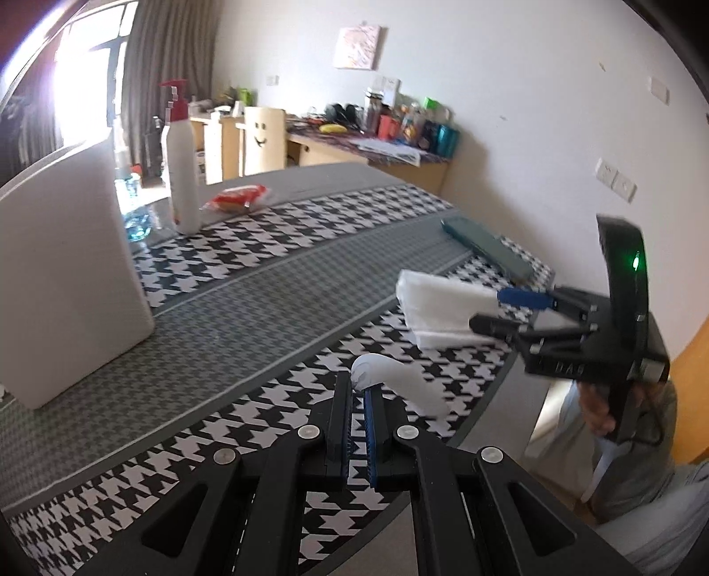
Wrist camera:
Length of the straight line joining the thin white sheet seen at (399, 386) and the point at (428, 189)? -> ~109.3 centimetres
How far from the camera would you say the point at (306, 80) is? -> ~131.3 centimetres
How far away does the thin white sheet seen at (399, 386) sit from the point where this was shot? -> ~12.2 centimetres
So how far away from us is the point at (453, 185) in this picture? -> ~109.5 centimetres
